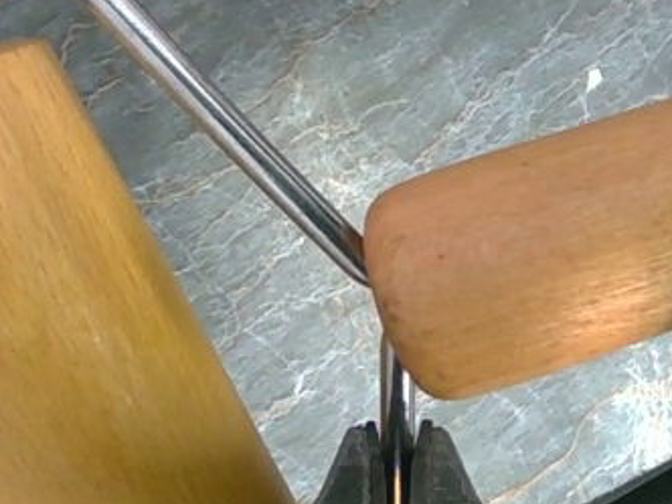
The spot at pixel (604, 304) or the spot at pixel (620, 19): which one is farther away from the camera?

the spot at pixel (620, 19)

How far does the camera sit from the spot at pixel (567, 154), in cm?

10 centimetres

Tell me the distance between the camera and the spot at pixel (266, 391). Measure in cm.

21 centimetres

